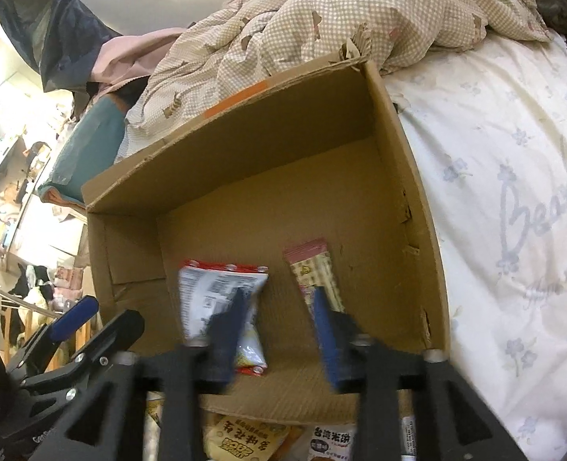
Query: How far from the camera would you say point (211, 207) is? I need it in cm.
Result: approx. 25.2 centimetres
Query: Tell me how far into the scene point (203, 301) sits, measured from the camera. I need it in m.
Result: approx. 0.194 metres
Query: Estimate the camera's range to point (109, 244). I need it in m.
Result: approx. 0.216 metres
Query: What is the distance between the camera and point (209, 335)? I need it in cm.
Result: approx. 8.6 centimetres
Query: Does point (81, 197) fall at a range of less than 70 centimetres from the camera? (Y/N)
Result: Y
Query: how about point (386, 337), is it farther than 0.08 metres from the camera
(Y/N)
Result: Y
